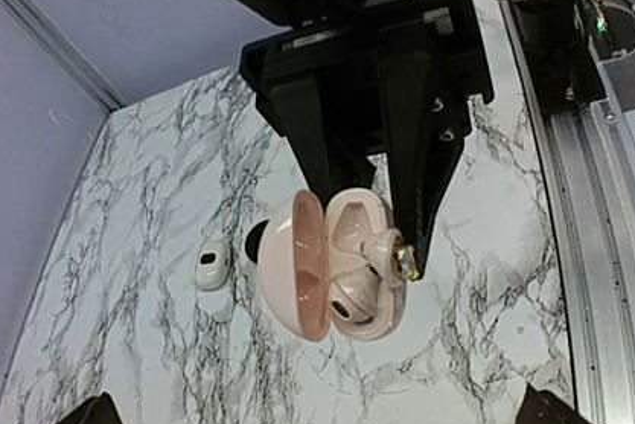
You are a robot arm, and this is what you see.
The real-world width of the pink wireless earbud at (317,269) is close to 4.4 cm.
